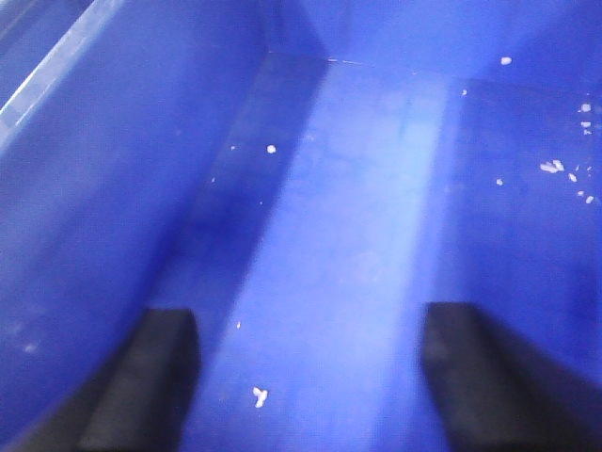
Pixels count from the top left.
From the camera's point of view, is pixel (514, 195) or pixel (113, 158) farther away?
pixel (514, 195)
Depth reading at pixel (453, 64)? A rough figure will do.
440 millimetres
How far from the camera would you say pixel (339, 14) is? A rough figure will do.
434 millimetres
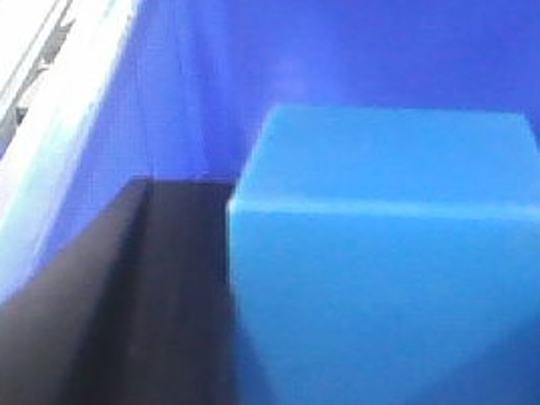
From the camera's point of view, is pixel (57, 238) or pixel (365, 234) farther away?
pixel (57, 238)
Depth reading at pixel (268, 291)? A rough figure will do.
108 millimetres
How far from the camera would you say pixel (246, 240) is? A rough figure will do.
106 millimetres
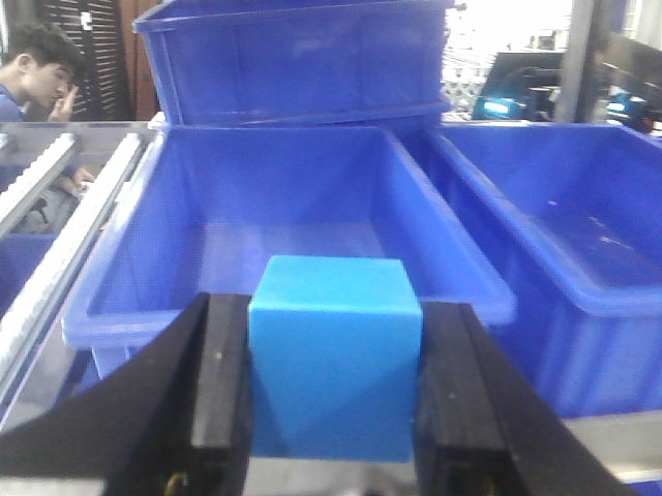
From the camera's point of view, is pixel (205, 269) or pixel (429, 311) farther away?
pixel (205, 269)
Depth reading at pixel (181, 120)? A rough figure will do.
796 millimetres
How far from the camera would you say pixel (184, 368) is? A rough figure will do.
87 millimetres
